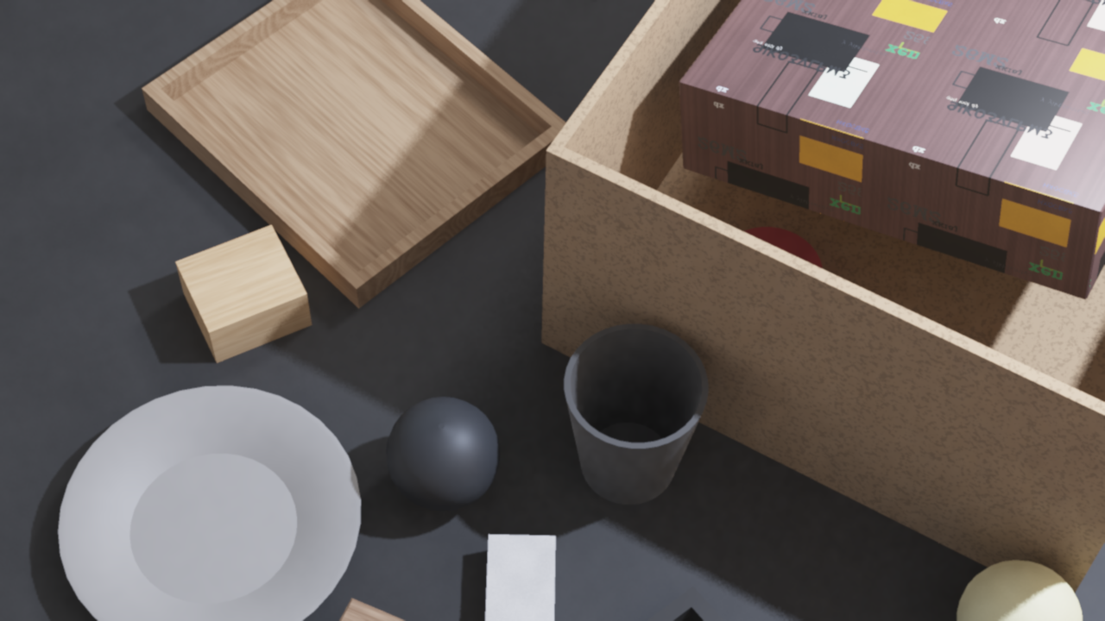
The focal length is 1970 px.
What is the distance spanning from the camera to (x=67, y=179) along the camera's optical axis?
110.2 cm

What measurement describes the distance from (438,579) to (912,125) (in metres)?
0.319

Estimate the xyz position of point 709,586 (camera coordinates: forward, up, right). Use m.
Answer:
(0.976, -0.137, 0.078)

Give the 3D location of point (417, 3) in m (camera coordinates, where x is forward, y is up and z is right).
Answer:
(1.150, 0.179, -0.079)

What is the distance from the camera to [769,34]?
980 millimetres

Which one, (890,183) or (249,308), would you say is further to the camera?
(249,308)

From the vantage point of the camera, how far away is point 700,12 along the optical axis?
40.03 inches

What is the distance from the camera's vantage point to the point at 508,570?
3.148 ft

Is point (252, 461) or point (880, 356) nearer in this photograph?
point (880, 356)

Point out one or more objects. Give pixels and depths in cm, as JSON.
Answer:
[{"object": "cup", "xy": [634, 405], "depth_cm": 100.9}, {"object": "plate", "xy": [210, 511], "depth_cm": 98.9}]

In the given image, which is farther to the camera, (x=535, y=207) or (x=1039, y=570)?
(x=535, y=207)

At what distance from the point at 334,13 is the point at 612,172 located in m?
0.328

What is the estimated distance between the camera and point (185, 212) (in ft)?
3.580

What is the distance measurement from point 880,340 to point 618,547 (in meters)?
0.187

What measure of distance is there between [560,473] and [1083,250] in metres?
0.284

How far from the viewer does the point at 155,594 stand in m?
0.962

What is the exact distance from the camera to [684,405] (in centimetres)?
97.9

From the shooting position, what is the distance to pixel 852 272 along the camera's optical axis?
42.29 inches
